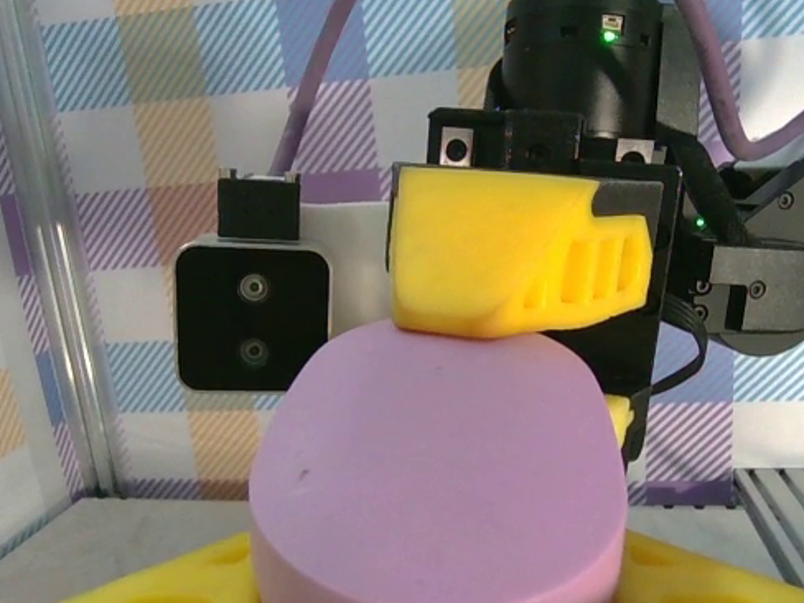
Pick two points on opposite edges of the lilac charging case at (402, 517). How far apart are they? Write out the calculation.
Actual span: about 3.7 cm
Edges: (254, 517), (625, 517)
Apparent span = 625 - 254 = 371 px
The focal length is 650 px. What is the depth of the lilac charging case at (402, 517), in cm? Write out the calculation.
Distance from the camera = focal length * actual span / apparent span = 650 * 3.7 / 371 = 6.5 cm
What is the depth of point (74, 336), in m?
0.74
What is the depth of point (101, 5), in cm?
66.7
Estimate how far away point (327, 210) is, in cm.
18.3
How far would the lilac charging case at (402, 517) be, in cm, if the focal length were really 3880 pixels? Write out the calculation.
Distance from the camera = focal length * actual span / apparent span = 3880 * 3.7 / 371 = 38.7 cm
